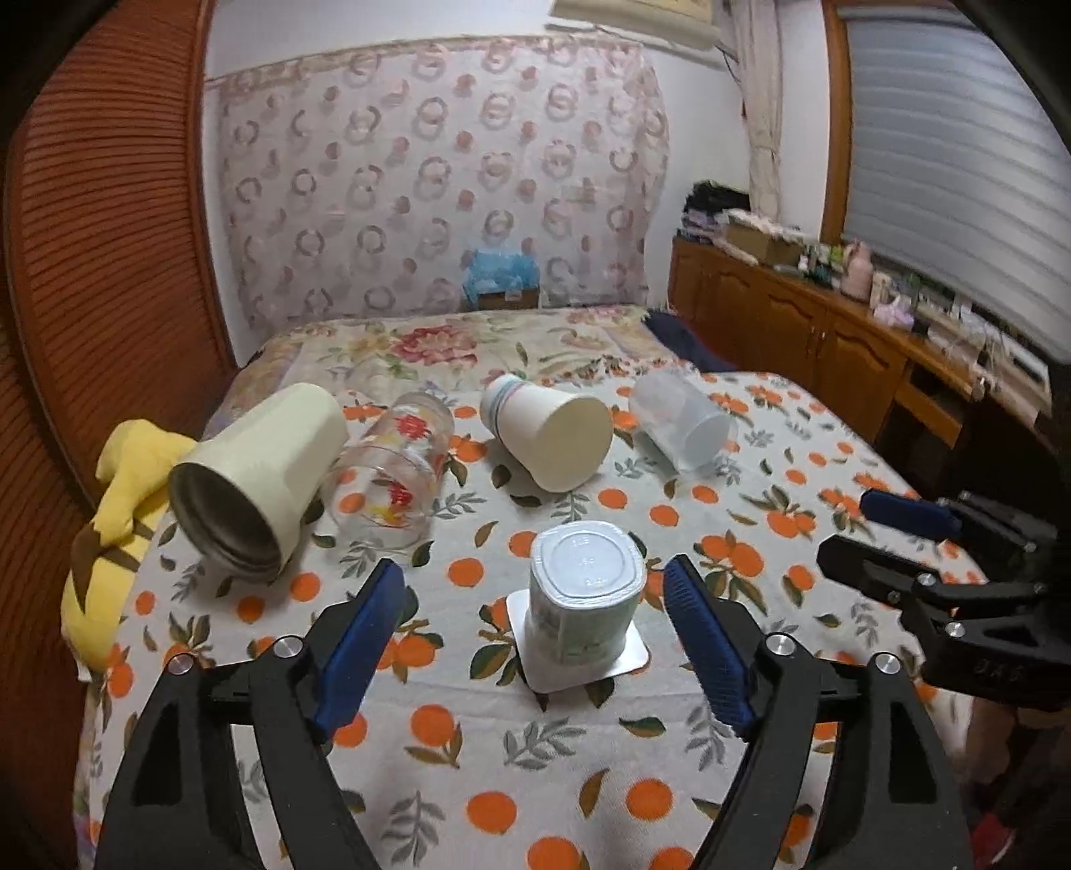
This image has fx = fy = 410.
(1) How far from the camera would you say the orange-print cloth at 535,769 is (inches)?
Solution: About 5.6 in.
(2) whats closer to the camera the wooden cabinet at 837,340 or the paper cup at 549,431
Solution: The paper cup.
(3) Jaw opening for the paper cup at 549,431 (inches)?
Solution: About 2.3 in.
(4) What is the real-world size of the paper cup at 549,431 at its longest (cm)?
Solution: About 9.8 cm.
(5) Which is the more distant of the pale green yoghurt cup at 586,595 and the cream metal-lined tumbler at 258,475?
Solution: The cream metal-lined tumbler.
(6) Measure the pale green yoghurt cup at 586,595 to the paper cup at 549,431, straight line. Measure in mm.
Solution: About 125 mm.
